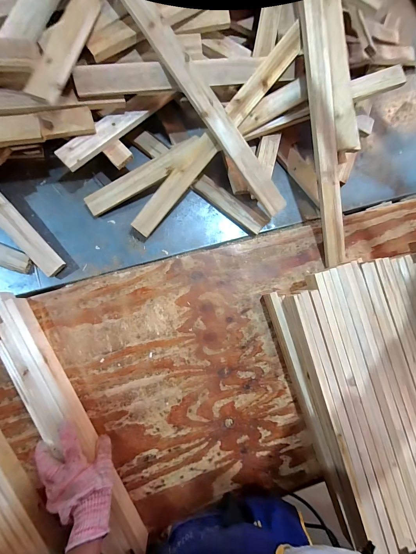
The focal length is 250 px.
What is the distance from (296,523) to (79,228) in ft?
2.202

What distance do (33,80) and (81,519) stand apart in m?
0.674

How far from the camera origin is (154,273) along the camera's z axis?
499mm

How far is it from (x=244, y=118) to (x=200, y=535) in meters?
0.716

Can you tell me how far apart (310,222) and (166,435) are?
0.541m

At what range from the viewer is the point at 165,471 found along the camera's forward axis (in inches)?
18.58

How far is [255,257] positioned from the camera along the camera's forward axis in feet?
1.716

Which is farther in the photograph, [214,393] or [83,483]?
[214,393]

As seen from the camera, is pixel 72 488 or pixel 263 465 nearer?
pixel 72 488

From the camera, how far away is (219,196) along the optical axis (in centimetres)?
53.2

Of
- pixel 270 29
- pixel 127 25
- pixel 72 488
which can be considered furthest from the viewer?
pixel 270 29

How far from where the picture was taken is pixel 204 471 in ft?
1.565

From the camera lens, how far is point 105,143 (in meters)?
0.473

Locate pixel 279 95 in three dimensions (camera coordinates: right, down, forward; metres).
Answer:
(0.139, -0.353, 0.479)

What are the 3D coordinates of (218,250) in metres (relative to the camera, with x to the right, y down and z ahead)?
(0.023, -0.055, 0.518)

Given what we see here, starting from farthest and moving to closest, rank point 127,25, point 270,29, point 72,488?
1. point 270,29
2. point 127,25
3. point 72,488

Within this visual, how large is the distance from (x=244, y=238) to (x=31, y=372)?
47.7 centimetres

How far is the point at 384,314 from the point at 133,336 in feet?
1.571

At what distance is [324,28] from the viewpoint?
446 mm

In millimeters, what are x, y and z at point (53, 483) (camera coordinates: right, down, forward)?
(-245, 327, 390)

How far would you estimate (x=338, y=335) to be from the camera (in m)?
0.446

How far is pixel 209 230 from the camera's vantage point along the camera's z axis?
0.537m

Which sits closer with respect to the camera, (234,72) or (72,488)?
(72,488)
